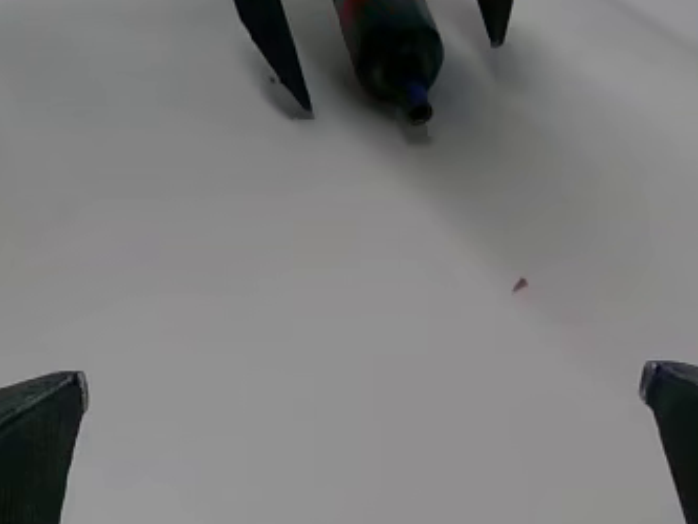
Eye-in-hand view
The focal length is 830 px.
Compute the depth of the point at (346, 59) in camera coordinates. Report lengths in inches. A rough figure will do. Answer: ~14 in.
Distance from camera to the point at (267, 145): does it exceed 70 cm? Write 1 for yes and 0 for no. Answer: 0
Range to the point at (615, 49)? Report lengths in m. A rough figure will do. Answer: ~0.36 m.
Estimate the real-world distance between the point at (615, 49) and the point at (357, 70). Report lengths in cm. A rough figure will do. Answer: ~12 cm.
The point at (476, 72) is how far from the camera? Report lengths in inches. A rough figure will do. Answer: ~13 in.
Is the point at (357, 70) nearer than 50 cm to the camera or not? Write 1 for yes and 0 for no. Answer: 1
